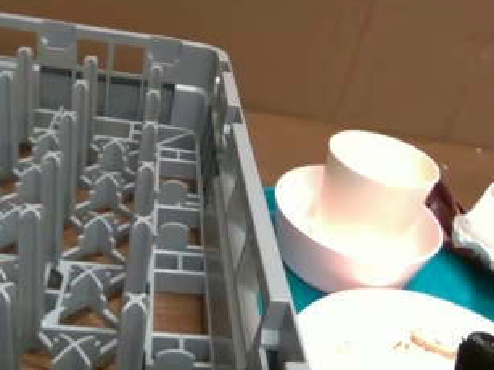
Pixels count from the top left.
(1) Counting pixel columns from the left edge, does the white cup come after the middle column?
Solution: Yes
(2) Viewed in portrait after a clockwise quarter-turn, does the teal tray at pixel 451,280 lie toward the bottom or top?
Solution: Bottom
(3) Measuring sideways from the white cup, which edge of the frame, right or left, could a ruler reach in the shortest distance?
Solution: Right
